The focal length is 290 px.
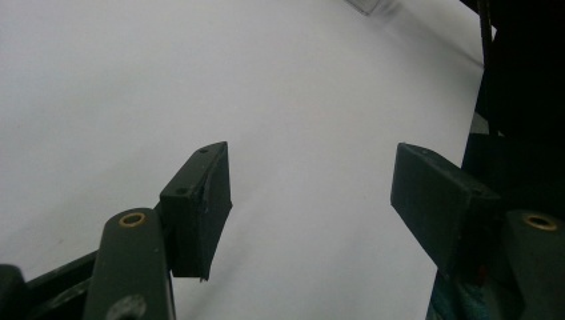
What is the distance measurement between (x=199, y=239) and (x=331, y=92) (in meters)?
0.204

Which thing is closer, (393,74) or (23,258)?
(23,258)

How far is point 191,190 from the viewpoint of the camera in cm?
7.2

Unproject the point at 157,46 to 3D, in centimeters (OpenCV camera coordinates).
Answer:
(-9.0, -8.3, 20.8)

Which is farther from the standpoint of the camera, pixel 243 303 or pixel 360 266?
pixel 360 266

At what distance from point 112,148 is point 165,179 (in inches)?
1.34

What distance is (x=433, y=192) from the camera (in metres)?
0.086

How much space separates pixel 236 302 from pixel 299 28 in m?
0.242

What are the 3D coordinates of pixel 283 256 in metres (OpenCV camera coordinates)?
(0.000, 0.056, 0.167)

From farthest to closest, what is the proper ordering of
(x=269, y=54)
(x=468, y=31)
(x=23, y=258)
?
1. (x=468, y=31)
2. (x=269, y=54)
3. (x=23, y=258)

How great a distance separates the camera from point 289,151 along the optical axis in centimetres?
20.5

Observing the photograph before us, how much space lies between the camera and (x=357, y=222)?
19.8 centimetres

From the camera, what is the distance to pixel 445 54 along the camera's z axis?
14.36 inches

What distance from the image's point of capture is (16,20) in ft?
0.584

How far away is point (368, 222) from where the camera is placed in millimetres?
201

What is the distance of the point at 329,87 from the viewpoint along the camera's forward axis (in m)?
0.253

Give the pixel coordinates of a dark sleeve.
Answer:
(527, 74)

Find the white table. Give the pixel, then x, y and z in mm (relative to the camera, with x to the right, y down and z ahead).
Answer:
(133, 80), at (-97, -52, 187)

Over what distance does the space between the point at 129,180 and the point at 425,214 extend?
0.473ft
